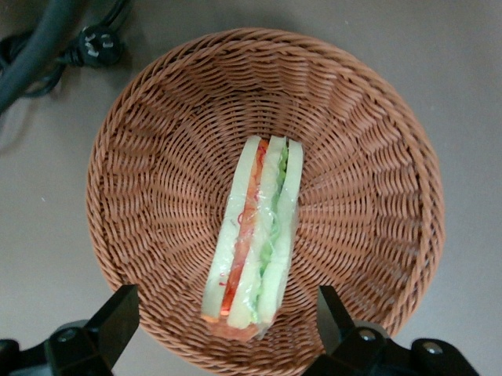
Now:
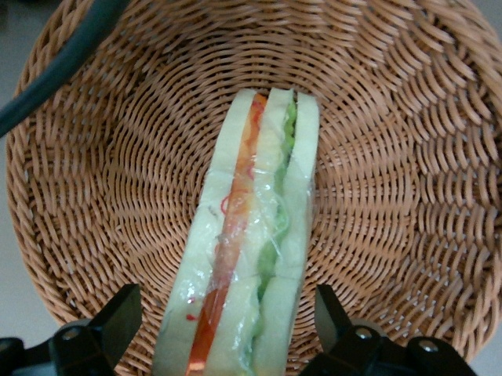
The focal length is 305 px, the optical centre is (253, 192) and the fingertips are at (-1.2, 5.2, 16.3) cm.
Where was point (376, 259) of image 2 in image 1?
[346, 255]
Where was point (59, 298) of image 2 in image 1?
[120, 281]
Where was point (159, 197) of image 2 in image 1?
[190, 209]
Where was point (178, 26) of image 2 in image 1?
[206, 90]
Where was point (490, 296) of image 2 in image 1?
[414, 279]
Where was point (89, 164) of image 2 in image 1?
[139, 184]
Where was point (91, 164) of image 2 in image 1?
[140, 184]
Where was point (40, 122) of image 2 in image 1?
[110, 157]
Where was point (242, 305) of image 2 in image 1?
[251, 278]
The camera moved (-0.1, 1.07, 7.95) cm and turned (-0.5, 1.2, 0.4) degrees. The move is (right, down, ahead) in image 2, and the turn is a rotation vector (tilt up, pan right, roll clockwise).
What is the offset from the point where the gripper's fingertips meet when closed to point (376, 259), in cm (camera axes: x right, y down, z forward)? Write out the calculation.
Same point in image 1: (346, 255)
Lens distortion: small
Corrected for the turn = (346, 255) rotated by (0.5, -1.2, -0.4) degrees = (339, 251)
Disparity in x = 339 - 376 = -37 px
Pixels from centre = 339 - 253 = 86 px
Depth = (focal length · move right - pixels from centre · move ahead) / disparity = (305 · (-0.1) - 86 · 7.95) / (-37) = (-30.5 - 683.7) / (-37) = -714.2 / (-37) = 19.3 cm
Right of the camera = (x - centre x) · depth / focal length = (376 - 253) · 19.3 / 305 = 7.8 cm
Down from the camera = (y - centre y) · depth / focal length = (259 - 192) · 19.3 / 305 = 4.2 cm
From the fingertips = (right, down, depth) - fingertips = (7.8, 4.2, 19.3) - (-1.2, 5.2, 16.3) = (9.0, -1.0, 3.0) cm
Is that point where the fingertips would close? no
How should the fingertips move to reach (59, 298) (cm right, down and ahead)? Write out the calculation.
Same point in image 1: (120, 281)
Lens distortion: small
Corrected for the turn = (120, 281) rotated by (0.5, -1.2, -0.4) degrees = (113, 280)
Disparity in x = 113 - 59 = 54 px
Pixels from centre = 113 - 253 = -140 px
Depth = (focal length · move right - pixels from centre · move ahead) / disparity = (305 · (-0.1) - (-140) · 7.95) / 54 = (-30.5 - (-1113)) / 54 = 1082.5 / 54 = 20.0 cm
Right of the camera = (x - centre x) · depth / focal length = (59 - 253) · 20.0 / 305 = -12.7 cm
Down from the camera = (y - centre y) · depth / focal length = (298 - 192) · 20.0 / 305 = 7.0 cm
From the fingertips = (right, down, depth) - fingertips = (-12.7, 7.0, 20.0) - (-1.2, 5.2, 16.3) = (-11.5, 1.8, 3.7) cm
Is that point where the fingertips would close? no
